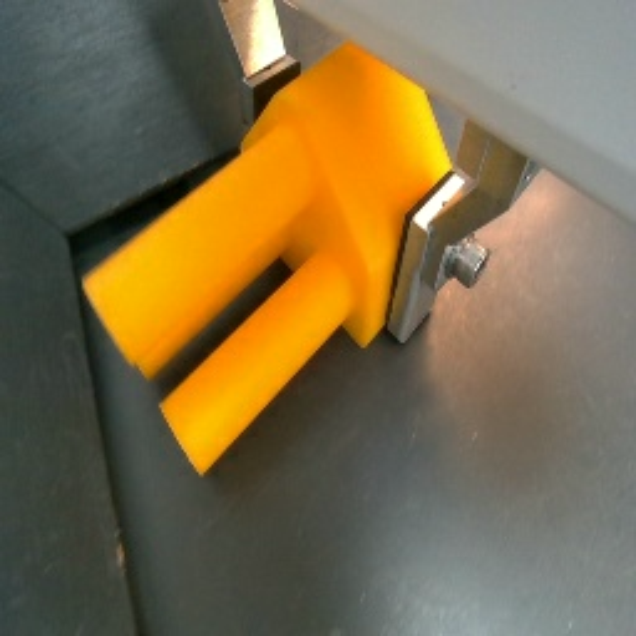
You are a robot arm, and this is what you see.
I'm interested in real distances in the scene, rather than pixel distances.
pixel (x=209, y=455) / pixel (x=286, y=575) distance:
3.2 cm.
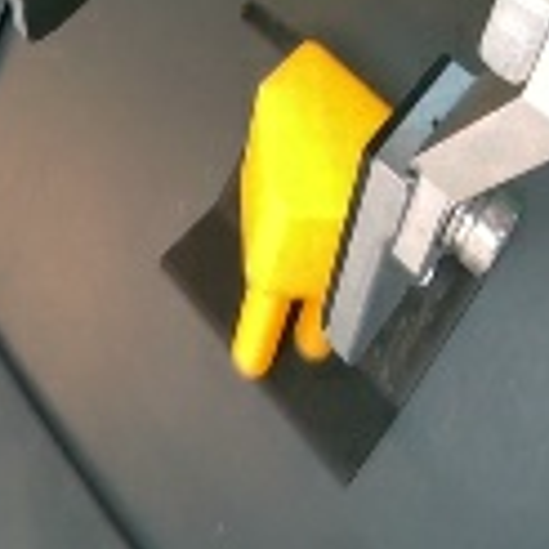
pixel (x=417, y=341) / pixel (x=238, y=515) distance:
11.9 cm.
